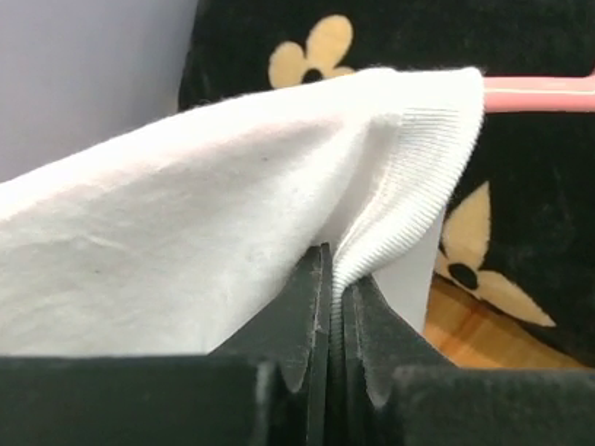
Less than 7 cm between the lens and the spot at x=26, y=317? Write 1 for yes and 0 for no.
0
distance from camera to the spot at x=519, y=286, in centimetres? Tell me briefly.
The distance from the camera to the spot at x=519, y=286 is 46.5 cm.
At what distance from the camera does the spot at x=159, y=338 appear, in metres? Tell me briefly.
From the viewpoint of this photo, the spot at x=159, y=338 is 0.148 m away.
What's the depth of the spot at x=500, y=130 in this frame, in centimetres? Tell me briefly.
Seen from the camera, the spot at x=500, y=130 lies at a depth of 41.8 cm.
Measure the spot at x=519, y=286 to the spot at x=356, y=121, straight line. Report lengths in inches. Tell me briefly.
The 3D distance between the spot at x=519, y=286 and the spot at x=356, y=121 comes to 15.6 in.
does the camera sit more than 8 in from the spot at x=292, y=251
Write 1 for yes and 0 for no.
0
